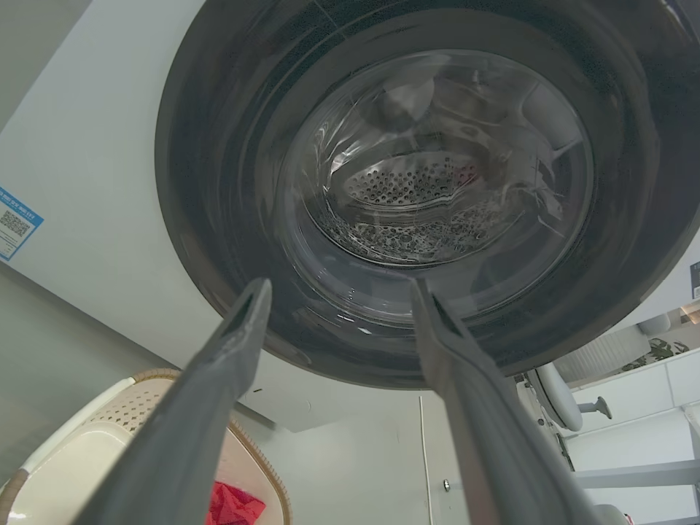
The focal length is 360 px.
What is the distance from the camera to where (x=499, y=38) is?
27.7cm

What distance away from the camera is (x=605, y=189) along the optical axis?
336mm

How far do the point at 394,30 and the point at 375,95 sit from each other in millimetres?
54

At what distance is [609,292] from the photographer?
14.93 inches

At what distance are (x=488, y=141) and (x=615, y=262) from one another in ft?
0.597

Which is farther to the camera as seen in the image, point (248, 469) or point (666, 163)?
point (248, 469)

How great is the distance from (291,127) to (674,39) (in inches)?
11.32

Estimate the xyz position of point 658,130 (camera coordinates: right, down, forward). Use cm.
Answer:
(25.0, -10.8, 28.8)

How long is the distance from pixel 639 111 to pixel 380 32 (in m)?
0.215

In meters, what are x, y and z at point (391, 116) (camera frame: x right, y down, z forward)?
(0.038, -0.136, 0.335)

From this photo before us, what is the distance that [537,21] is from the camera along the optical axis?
0.861 feet

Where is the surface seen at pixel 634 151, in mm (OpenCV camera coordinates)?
(244, -96, 306)

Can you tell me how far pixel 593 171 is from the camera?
33.4 centimetres

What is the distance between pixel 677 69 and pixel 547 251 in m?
0.190

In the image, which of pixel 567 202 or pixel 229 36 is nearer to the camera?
pixel 229 36

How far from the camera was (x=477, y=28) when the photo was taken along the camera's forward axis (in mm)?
272

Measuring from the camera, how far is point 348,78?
0.303 meters

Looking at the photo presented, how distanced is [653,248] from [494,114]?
20.4cm

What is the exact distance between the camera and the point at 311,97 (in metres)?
0.307

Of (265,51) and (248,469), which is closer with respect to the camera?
(265,51)

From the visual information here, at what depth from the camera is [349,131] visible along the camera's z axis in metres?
0.344
